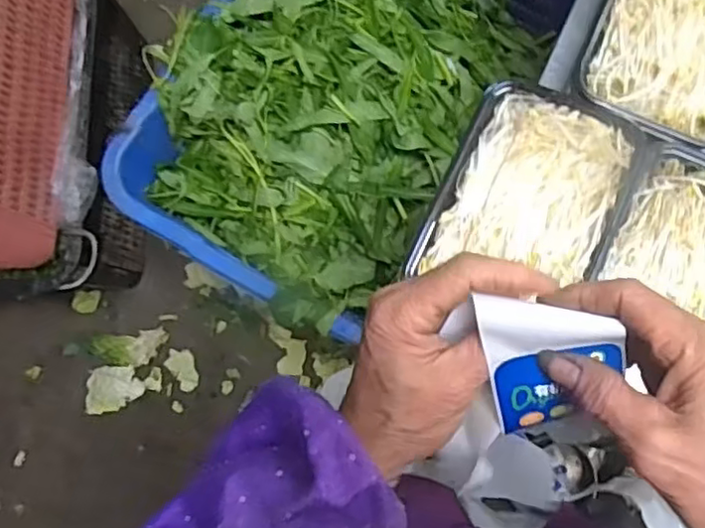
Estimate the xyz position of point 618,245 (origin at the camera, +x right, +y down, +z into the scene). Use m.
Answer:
(0.186, -0.013, 0.436)

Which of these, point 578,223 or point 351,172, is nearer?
point 578,223

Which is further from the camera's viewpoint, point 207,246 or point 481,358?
point 207,246

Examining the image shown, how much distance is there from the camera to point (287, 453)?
31.5 cm

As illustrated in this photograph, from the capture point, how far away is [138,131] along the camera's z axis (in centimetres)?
79.5

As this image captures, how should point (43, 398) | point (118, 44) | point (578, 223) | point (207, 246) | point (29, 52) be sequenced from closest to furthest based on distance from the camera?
point (578, 223), point (207, 246), point (29, 52), point (118, 44), point (43, 398)

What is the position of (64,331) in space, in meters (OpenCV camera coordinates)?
(-0.561, 0.133, 1.385)

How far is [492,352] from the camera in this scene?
29.0cm

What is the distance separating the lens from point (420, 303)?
28.7 cm

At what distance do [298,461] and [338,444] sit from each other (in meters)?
0.022

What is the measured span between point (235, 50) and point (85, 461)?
92.3 centimetres

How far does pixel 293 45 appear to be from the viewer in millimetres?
799

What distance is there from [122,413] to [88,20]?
0.726m

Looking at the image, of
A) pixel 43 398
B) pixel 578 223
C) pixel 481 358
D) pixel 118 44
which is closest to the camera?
pixel 481 358

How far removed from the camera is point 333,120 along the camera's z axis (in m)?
0.791

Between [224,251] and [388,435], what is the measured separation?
1.747 feet

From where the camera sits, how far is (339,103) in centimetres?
78.5

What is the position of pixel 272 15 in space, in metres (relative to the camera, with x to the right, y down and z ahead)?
(-0.096, -0.312, 0.828)

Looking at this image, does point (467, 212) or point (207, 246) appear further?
point (207, 246)

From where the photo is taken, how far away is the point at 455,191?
463 mm

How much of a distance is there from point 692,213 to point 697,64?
4.46 inches

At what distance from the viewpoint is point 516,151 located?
1.489ft

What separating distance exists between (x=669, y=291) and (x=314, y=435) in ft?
0.878
